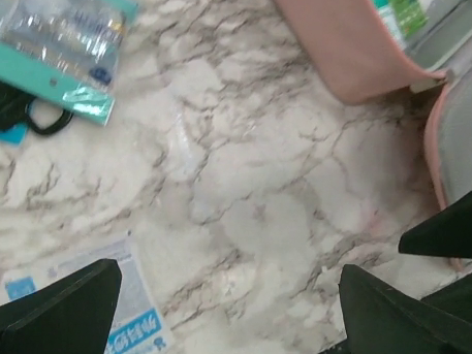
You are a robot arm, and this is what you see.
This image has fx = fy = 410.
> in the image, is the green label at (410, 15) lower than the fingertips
no
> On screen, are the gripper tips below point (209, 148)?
yes
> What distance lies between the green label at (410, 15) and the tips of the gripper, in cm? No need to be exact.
approx 35 cm
